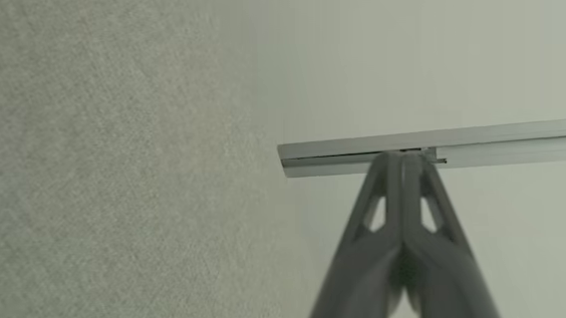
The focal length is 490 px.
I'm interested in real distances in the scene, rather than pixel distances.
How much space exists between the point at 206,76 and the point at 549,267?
26.83 inches

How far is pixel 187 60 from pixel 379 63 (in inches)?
16.78

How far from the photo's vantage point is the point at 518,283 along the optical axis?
0.78 meters

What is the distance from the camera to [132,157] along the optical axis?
0.25 meters

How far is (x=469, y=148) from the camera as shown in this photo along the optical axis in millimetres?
701

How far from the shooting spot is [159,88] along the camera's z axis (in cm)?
27.9

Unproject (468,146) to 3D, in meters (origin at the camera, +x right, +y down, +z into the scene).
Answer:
(0.274, -0.017, 0.701)

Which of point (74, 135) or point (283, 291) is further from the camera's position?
point (283, 291)

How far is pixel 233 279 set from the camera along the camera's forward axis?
33.3 centimetres

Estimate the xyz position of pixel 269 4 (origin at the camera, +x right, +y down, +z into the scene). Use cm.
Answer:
(-1.8, -21.3, 69.1)

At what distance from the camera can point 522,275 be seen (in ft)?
2.54

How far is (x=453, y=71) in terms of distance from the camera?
653 mm

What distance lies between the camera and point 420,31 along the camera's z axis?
641mm

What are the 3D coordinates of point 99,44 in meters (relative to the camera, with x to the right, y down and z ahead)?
(-0.079, -0.051, 0.242)

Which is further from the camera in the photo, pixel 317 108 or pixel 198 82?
pixel 317 108

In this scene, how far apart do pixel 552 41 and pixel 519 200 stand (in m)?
0.26

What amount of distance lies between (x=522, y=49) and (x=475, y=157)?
0.598 feet

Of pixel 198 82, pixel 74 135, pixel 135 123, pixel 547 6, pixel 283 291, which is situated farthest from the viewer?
pixel 547 6

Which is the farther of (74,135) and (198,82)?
(198,82)

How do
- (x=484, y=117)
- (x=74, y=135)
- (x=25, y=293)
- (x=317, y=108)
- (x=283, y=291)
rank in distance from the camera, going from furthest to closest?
1. (x=317, y=108)
2. (x=484, y=117)
3. (x=283, y=291)
4. (x=74, y=135)
5. (x=25, y=293)

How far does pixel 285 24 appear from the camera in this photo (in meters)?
0.70

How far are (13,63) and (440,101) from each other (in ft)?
1.90

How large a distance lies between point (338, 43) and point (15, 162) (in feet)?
1.78
